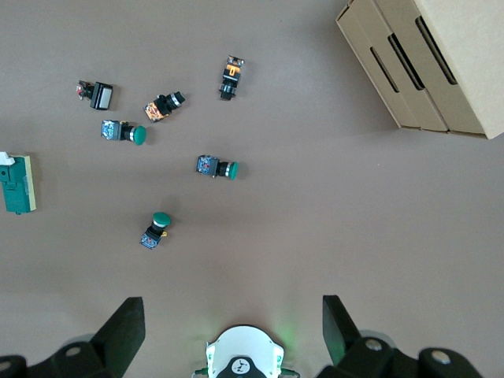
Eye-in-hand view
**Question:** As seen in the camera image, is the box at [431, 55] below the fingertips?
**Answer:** No.

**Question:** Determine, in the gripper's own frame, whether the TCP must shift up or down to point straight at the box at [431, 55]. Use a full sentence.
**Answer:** In the gripper frame, the vertical direction toward the box at [431, 55] is up.

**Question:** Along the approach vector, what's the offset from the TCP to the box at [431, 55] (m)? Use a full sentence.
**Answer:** Along the tool axis, the box at [431, 55] sits beyond the tool tip by 0.220 m.

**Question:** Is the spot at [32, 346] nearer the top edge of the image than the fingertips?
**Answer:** No.

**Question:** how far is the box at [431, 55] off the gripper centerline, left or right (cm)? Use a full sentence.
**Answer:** Measured left/right from the fingertips, the box at [431, 55] sits 22.5 cm to the right.

